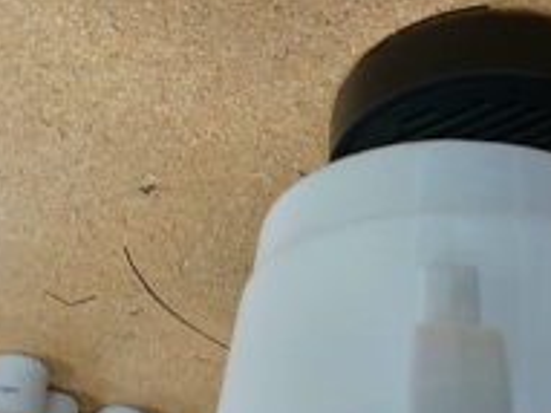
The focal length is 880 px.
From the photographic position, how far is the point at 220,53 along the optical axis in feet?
1.08

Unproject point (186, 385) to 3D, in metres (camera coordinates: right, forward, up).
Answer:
(-0.057, 0.572, -0.115)

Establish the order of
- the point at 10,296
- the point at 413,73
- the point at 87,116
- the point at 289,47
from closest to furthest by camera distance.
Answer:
the point at 413,73, the point at 289,47, the point at 87,116, the point at 10,296

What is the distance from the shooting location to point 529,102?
29.0 cm

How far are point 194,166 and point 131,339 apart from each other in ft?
0.58

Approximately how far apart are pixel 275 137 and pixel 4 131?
11.2 centimetres

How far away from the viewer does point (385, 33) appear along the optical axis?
1.024 feet

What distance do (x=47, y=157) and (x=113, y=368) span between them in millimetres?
209

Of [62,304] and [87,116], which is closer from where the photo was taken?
[87,116]

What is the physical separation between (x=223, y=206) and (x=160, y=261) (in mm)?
63

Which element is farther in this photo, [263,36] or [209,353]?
[209,353]

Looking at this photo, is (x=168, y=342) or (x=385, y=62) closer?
(x=385, y=62)

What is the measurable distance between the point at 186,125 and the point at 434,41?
0.373 feet

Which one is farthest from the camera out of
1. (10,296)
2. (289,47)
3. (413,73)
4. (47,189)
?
(10,296)

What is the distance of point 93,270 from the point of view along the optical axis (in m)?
0.47

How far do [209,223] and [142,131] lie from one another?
0.219ft

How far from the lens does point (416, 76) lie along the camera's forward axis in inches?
11.48

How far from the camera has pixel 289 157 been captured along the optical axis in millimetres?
374

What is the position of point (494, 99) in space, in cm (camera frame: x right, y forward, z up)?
(7.3, 29.1, 3.6)

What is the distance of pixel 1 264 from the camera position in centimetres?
46.8

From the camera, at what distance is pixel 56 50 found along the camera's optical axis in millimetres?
337

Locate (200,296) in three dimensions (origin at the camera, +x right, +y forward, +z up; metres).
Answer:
(-0.040, 0.476, -0.048)

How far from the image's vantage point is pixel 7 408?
53.0 cm
